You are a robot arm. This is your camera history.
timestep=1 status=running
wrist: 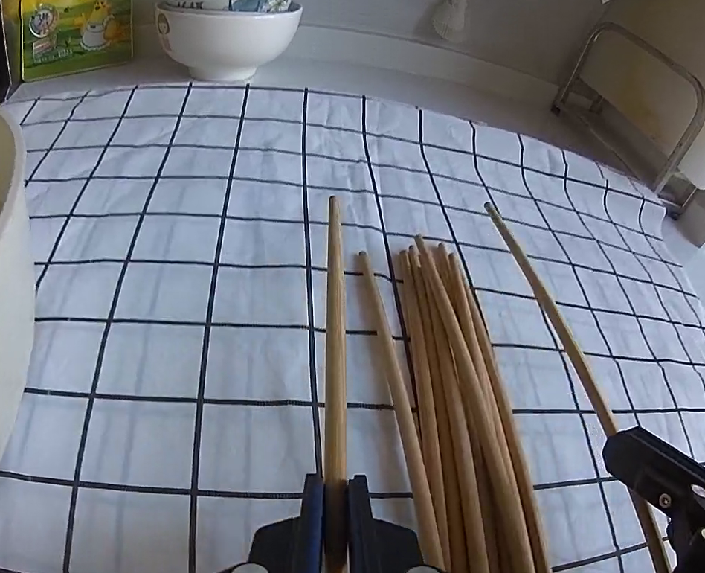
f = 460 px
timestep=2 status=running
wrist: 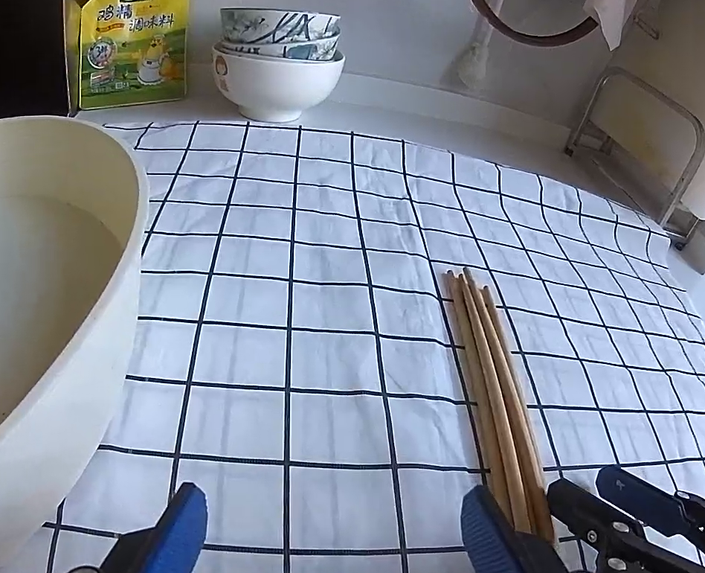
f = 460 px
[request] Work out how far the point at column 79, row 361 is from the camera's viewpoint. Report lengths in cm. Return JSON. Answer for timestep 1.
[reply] {"result_cm": 17.0}
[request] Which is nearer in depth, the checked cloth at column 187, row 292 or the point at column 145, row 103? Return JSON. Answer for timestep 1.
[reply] {"result": "checked cloth at column 187, row 292"}
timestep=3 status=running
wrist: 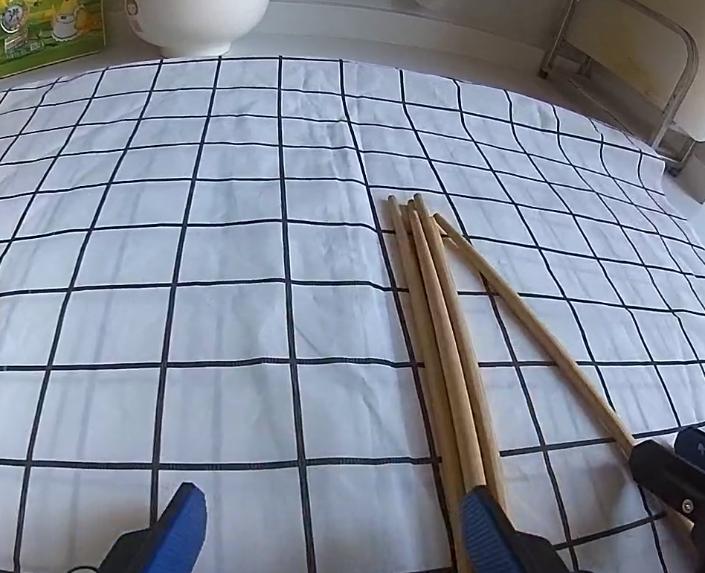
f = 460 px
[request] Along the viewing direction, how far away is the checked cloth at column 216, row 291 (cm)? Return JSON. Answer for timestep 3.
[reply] {"result_cm": 17.8}
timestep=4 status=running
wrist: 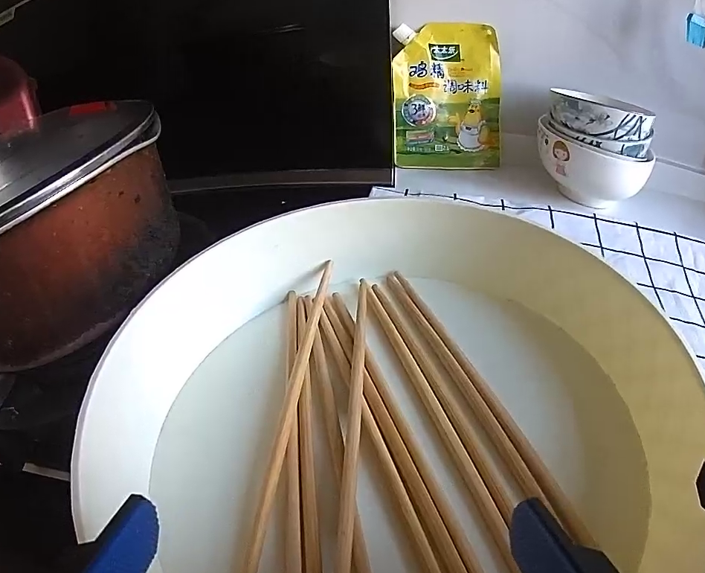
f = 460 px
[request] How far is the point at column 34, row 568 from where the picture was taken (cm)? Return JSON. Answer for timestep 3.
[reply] {"result_cm": 9.2}
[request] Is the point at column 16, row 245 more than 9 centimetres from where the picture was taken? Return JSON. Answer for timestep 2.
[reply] {"result": true}
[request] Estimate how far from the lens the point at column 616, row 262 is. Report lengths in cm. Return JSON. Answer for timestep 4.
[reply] {"result_cm": 36.4}
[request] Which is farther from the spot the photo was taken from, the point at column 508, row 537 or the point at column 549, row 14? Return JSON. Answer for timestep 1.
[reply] {"result": "point at column 549, row 14"}
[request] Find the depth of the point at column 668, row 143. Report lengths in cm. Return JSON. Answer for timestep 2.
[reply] {"result_cm": 44.2}
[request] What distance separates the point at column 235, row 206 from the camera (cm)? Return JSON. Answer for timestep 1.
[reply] {"result_cm": 25.9}
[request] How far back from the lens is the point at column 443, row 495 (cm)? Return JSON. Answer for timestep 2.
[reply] {"result_cm": 18.1}
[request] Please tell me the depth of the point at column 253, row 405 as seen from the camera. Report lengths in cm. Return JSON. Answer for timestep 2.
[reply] {"result_cm": 19.8}
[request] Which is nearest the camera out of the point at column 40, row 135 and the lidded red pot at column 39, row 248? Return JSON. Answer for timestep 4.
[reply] {"result": "lidded red pot at column 39, row 248"}
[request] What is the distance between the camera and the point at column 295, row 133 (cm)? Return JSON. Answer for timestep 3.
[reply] {"result_cm": 27.9}
